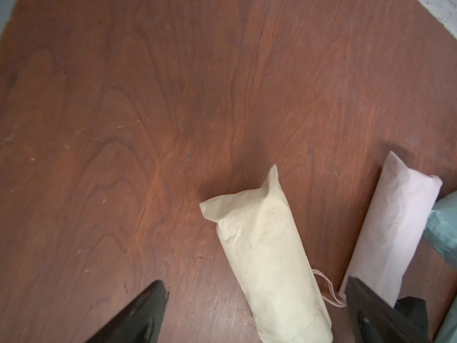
**Question:** In this image, is the pink pouch at (407, 191) less than 0.09 meters from the tips of the fingers?
**Answer:** No.

